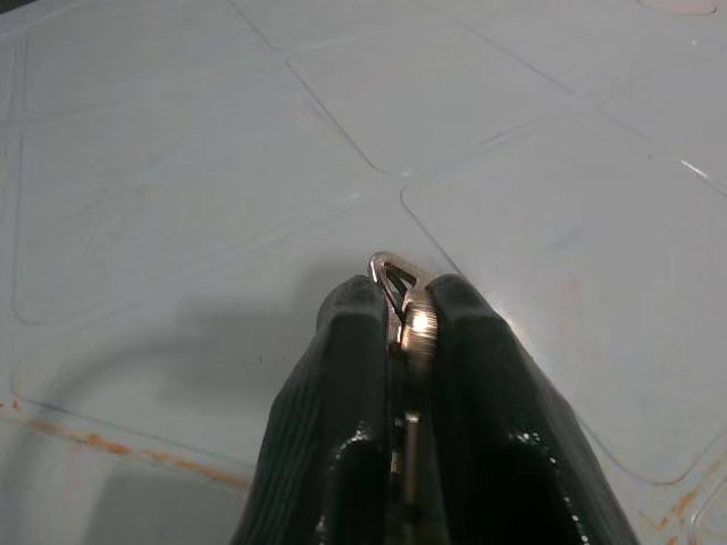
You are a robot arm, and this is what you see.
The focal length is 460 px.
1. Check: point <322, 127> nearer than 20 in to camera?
yes
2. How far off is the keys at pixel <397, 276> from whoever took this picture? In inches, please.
4.9 in.
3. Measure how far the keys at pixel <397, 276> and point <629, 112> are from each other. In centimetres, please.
Just about 15.4 cm.
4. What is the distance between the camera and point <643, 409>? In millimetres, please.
I'd say 105 mm.
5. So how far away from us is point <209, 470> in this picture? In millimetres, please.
Close to 95 mm.
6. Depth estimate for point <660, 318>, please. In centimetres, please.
It's 12.3 cm away.
